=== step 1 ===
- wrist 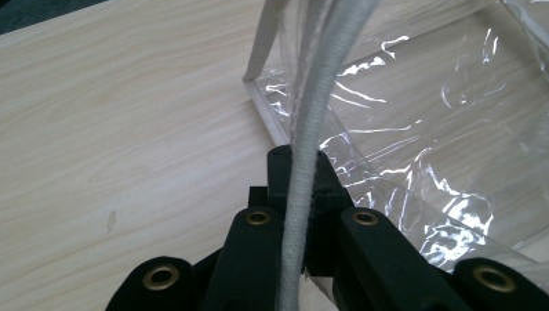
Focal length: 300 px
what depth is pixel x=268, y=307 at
5.0 centimeters
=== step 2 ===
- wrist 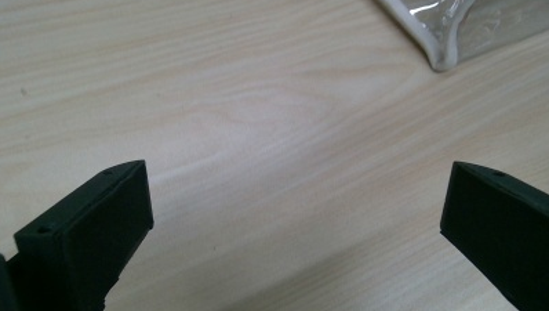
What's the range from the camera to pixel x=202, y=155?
14.6 centimeters
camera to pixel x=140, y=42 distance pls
17.5 centimeters
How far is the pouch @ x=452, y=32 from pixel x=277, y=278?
18.5 centimeters
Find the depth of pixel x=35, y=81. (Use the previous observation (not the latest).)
26.5 centimeters
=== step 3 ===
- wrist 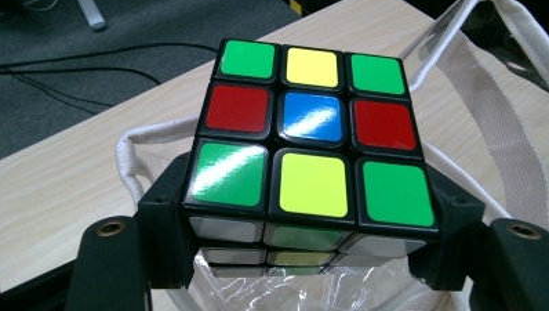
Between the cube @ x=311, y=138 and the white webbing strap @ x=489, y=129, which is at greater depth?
The white webbing strap
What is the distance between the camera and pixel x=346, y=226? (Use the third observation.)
6.5 centimeters
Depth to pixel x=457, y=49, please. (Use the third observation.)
20.1 centimeters
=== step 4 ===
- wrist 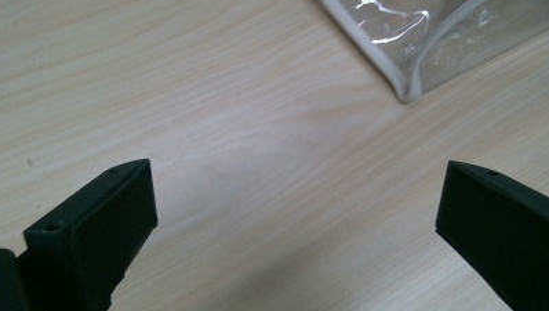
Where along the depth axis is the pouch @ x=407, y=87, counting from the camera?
19.1 centimeters
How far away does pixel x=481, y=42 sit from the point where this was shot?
21.8 centimeters
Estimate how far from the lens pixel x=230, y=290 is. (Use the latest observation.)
14.8 centimeters
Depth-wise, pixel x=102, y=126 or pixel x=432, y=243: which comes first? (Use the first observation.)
Pixel x=432, y=243
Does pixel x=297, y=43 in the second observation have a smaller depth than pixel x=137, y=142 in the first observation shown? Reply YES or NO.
YES
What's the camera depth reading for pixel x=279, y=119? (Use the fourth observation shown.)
18.8 centimeters
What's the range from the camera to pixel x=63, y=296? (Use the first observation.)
20.3 centimeters
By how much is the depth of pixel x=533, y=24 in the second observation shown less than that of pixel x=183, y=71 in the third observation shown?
111.3 centimeters
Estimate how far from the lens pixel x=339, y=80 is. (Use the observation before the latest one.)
8.7 centimeters
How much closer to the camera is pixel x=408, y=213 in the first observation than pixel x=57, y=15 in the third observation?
125.4 centimeters
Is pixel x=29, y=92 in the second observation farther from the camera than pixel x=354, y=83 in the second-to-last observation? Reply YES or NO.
YES
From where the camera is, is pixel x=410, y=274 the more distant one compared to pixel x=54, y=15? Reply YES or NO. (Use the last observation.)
NO
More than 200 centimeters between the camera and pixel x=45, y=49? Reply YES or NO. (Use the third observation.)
NO
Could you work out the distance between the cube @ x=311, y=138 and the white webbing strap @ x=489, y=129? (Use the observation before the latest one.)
19.0 centimeters
